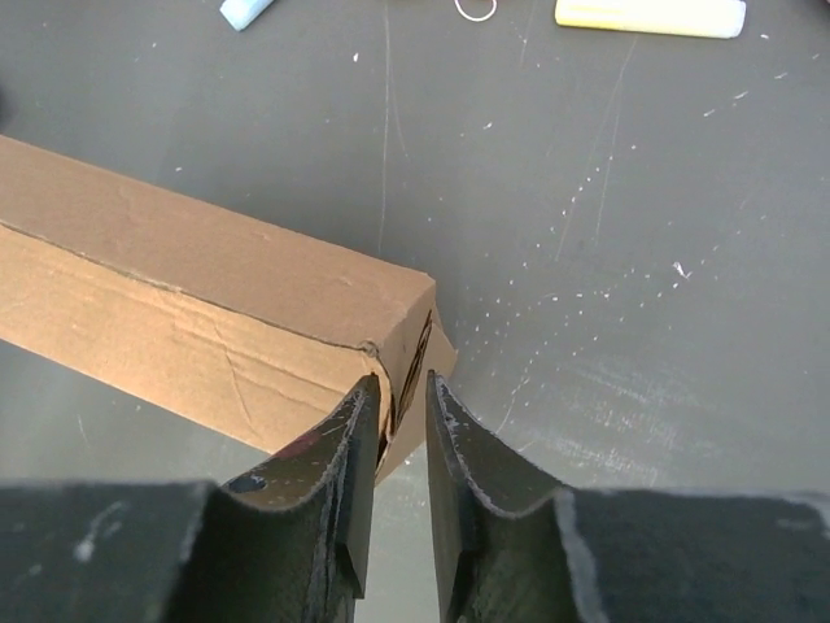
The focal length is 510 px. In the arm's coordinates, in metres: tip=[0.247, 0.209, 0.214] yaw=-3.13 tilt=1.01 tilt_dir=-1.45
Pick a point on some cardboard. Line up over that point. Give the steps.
Cardboard: at (228, 318)
Going straight down, the gripper lands at: (418, 384)
Offset right in the picture ≈ -0.060 m
Offset up in the picture ≈ 0.021 m
Picture right, in the arm's axes = (cos(yaw), sin(yaw)) = (cos(-3.13), sin(-3.13)) = (-1.000, -0.012)
Picture up, in the arm's axes = (-sin(yaw), cos(yaw)) = (0.012, -1.000)
Move = offset right × picture right + offset up × picture up = -0.060 × (-1.000, -0.012) + 0.021 × (0.012, -1.000) = (0.060, -0.020) m
Goal = tip + move = (0.247, 0.209) + (0.060, -0.020) = (0.307, 0.189) m
Distance to move = √(0.060² + (-0.020)²) = 0.063 m
Lined up to begin with (within 0.02 m)? 0.063 ≥ 0.02, so no
